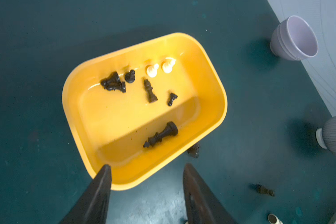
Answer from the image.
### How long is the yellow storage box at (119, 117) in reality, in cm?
23.9 centimeters

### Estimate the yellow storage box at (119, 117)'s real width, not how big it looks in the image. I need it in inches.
6.4 inches

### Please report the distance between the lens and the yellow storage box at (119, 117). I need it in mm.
256 millimeters

